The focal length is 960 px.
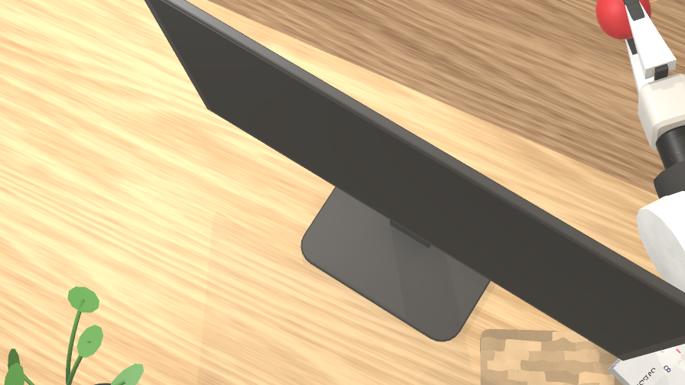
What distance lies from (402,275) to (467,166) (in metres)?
0.422

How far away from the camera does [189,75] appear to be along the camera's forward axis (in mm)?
1010

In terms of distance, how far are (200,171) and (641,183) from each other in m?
1.051

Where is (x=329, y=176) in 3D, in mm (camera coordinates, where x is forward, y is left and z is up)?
(1058, 14, 17)

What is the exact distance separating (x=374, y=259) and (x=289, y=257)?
0.341 feet

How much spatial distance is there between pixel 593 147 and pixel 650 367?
0.909 metres

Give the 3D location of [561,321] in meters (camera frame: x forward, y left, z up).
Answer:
(1.030, -0.235, -0.138)

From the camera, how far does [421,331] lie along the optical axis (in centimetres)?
113.3

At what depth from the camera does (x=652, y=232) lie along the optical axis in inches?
40.31

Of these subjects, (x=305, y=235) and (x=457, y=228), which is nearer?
(x=457, y=228)

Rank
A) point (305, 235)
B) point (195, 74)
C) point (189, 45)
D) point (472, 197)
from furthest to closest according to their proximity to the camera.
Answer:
point (305, 235) → point (195, 74) → point (189, 45) → point (472, 197)

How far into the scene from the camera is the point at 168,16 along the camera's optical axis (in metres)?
0.835

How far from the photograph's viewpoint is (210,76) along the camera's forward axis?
3.120ft

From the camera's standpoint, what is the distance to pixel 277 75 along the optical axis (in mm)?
800

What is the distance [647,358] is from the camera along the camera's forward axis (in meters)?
1.092

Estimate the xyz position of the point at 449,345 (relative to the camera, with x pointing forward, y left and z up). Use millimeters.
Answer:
(1136, -126, -181)

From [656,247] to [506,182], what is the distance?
211 mm

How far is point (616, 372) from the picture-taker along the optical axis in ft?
3.588

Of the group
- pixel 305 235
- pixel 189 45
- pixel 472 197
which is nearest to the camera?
pixel 472 197

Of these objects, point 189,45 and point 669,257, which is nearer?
point 189,45

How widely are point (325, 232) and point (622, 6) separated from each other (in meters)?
0.435

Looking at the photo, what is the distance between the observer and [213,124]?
1216 millimetres

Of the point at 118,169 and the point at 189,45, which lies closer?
the point at 189,45
